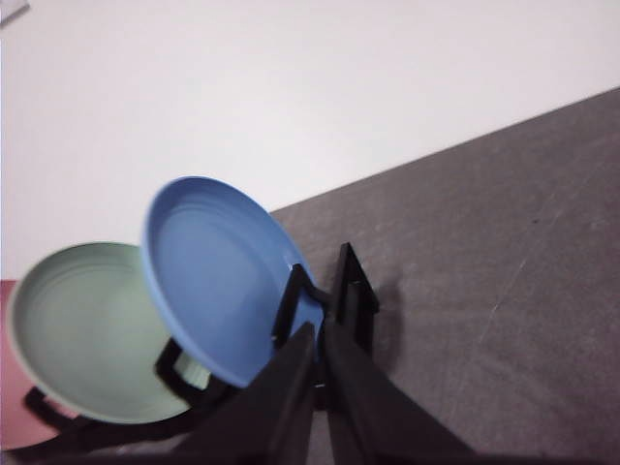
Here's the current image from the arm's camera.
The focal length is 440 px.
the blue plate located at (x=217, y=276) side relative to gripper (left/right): Left.
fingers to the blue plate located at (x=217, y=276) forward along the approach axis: 23.3 cm.
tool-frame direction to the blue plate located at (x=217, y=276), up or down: Down.
